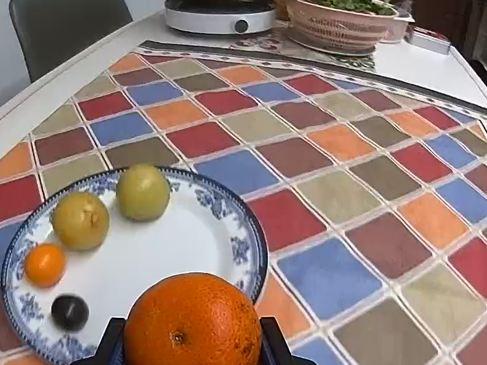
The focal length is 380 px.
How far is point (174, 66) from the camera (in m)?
0.602
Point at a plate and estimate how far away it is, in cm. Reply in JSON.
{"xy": [205, 232], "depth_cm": 32.1}
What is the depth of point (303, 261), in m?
0.302
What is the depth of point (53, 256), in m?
0.278
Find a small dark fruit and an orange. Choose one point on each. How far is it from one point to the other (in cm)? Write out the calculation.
Small dark fruit: pixel (69, 309), depth ~ 24.7 cm
Orange: pixel (191, 329), depth ~ 9.3 cm
Difference across the image ~ 9.0 cm
Depth difference = 24.7 - 9.3 = 15.4 cm
Total distance = sqrt(difference across the image**2 + depth difference**2) = sqrt(9.0**2 + 15.4**2) = 17.8 cm
